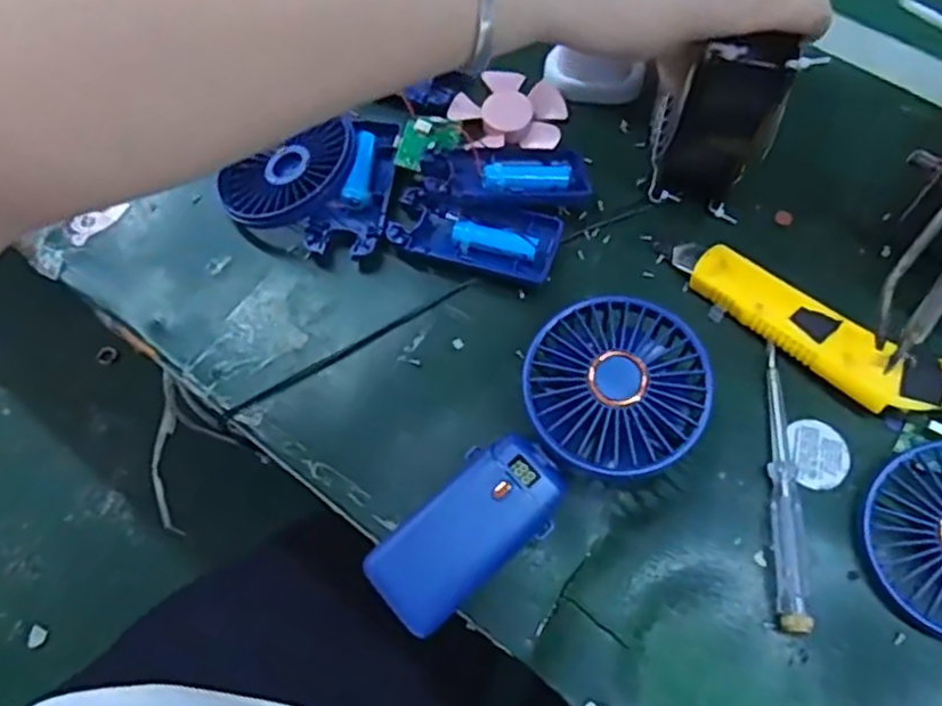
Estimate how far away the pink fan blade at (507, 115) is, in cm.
47.1
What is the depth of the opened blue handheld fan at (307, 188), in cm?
44.1
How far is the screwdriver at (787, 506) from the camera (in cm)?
36.2
